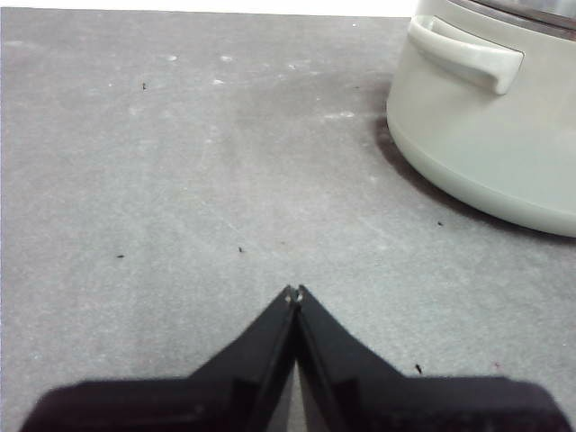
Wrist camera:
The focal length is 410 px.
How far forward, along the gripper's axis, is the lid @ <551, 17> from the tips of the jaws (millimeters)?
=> 120 millimeters
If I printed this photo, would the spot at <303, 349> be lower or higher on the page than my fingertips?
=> lower
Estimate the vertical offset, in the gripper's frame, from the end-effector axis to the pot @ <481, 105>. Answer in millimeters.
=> up by 47 millimeters
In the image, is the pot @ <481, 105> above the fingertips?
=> yes
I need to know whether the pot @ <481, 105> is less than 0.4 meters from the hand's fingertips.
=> yes
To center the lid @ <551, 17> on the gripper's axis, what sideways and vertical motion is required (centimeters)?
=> right by 13.4 centimeters, up by 9.5 centimeters
